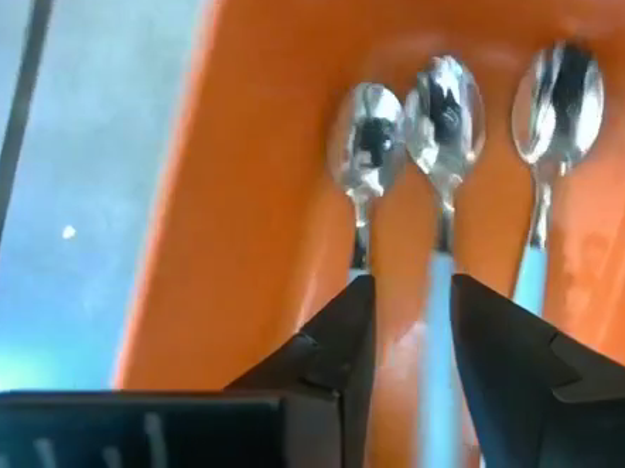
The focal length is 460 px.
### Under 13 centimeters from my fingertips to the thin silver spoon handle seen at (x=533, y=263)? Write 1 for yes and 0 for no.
1

